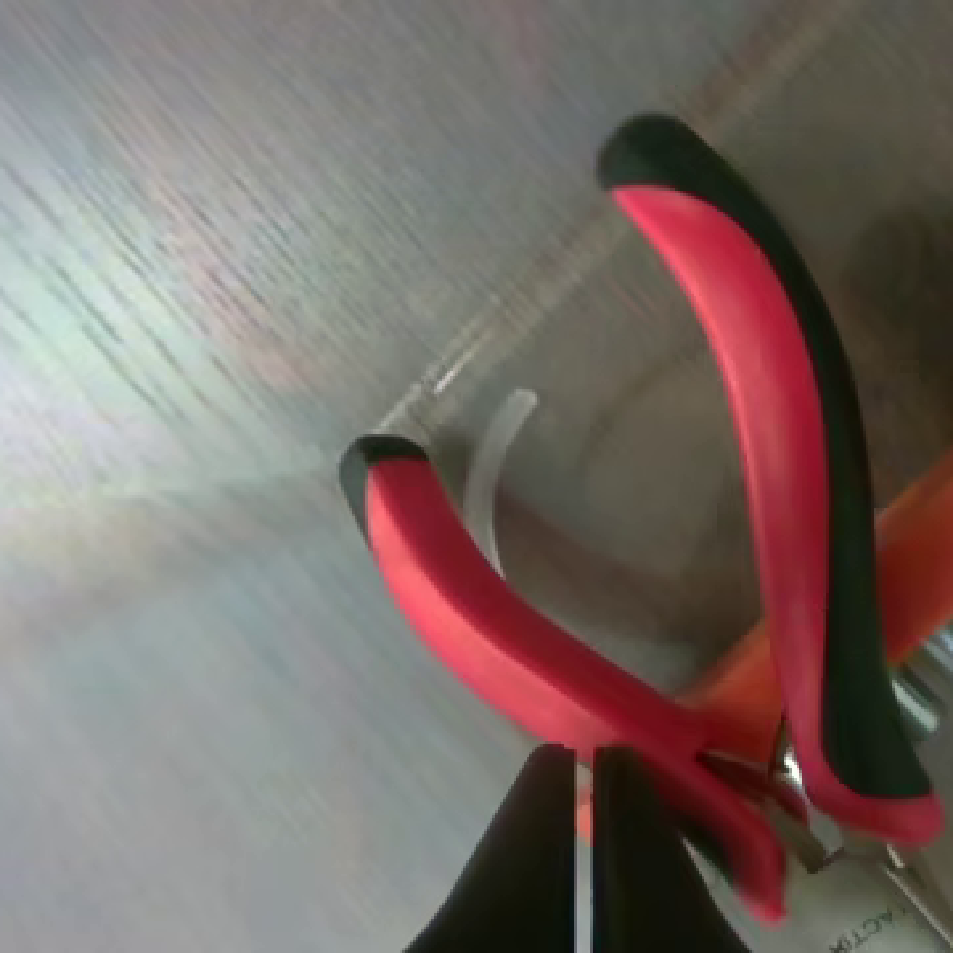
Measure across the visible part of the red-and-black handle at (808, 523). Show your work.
Actual size ~ 9.1 cm
Endpoints: (671, 117), (917, 842)
Size in the image = sqrt((917 - 671)**2 + (842 - 117)**2) = 766 px
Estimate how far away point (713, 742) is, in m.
0.105
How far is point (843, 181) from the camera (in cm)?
10.8
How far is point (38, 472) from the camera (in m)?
0.173
